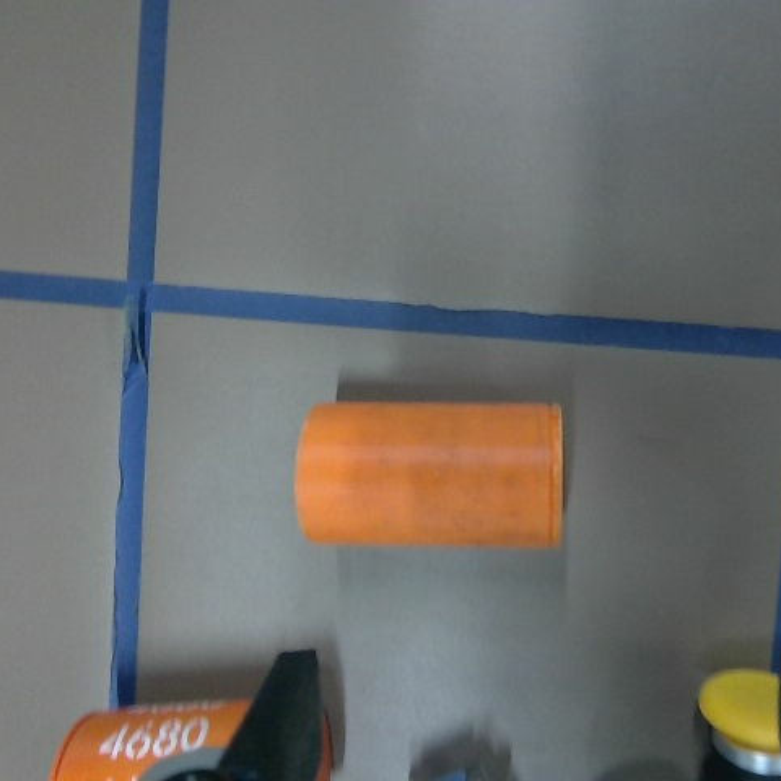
- Operator check: the plain orange cylinder near 388,472 left or right of TCP?
= left
- Find the depth of the plain orange cylinder near 388,472. [cm] Leave out the unit.
= 23.1
- Estimate the vertical offset, in the tool frame, from the end-effector axis to the plain orange cylinder near 388,472. [cm] Leave out the unit. Use signs: + is down.
= -2.5
